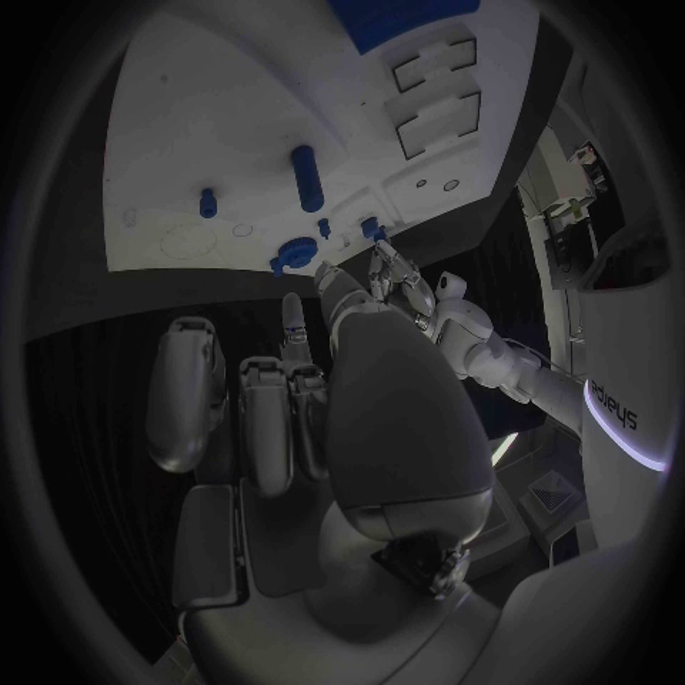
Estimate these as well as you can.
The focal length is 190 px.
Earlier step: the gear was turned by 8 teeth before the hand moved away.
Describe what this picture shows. A robot's wrist camera looks past its own grey hand at a white board holding several blue parts, with the robot's other hand reaching toward one of them.
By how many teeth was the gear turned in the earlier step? The gear was turned by 8 teeth.
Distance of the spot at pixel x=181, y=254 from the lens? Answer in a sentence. Its depth is about 18.0 centimeters.
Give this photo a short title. Robot hands near blue parts
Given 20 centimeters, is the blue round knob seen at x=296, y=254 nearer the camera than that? no
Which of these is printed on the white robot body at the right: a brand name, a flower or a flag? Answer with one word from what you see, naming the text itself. sharpa
